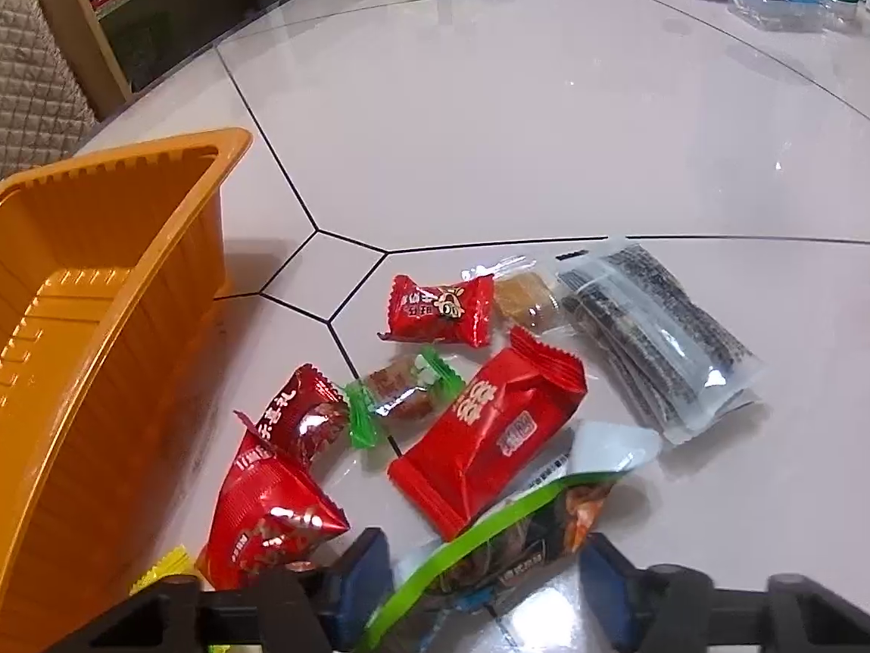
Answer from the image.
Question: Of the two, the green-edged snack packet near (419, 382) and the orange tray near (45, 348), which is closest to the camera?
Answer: green-edged snack packet

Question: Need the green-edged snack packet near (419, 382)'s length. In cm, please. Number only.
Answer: 4.0

